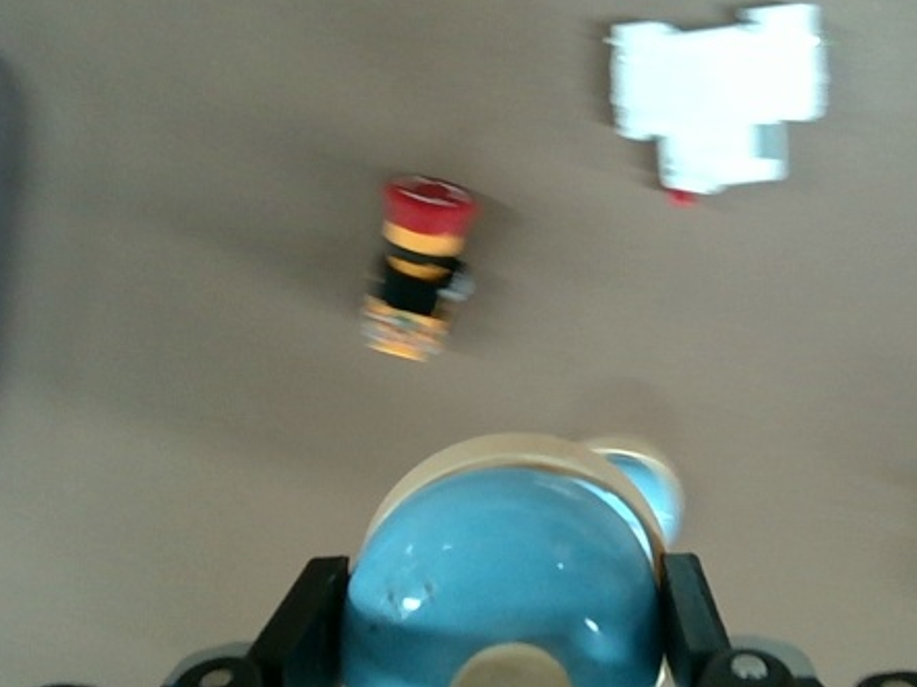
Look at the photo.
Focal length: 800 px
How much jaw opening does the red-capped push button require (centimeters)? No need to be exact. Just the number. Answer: 4
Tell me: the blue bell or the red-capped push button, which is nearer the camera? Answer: blue bell
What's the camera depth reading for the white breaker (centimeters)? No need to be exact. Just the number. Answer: 31
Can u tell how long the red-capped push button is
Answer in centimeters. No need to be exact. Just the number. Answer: 8
